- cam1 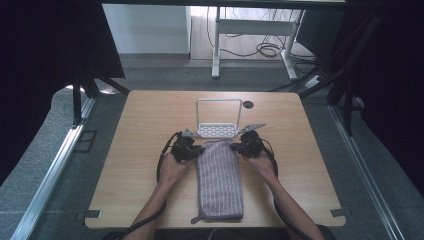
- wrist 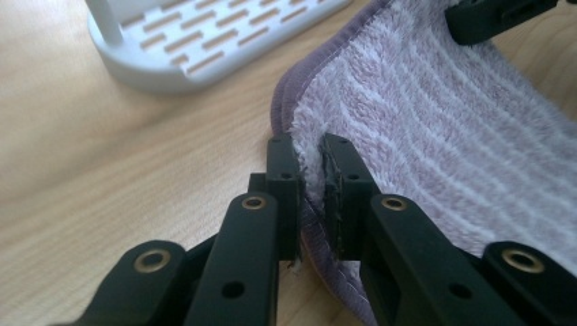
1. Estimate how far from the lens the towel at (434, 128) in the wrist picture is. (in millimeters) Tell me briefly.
About 144 millimeters.
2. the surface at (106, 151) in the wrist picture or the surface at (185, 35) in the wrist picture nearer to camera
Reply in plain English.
The surface at (106, 151) in the wrist picture, by the look of it.
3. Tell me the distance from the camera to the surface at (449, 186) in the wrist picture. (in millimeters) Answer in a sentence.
I'd estimate 126 millimeters.
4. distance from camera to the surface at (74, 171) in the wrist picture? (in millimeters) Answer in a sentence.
I'd estimate 113 millimeters.
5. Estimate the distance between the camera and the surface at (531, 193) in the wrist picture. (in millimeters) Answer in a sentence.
That's 137 millimeters.
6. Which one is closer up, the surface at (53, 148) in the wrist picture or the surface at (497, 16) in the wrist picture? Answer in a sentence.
I'd say the surface at (53, 148) in the wrist picture.
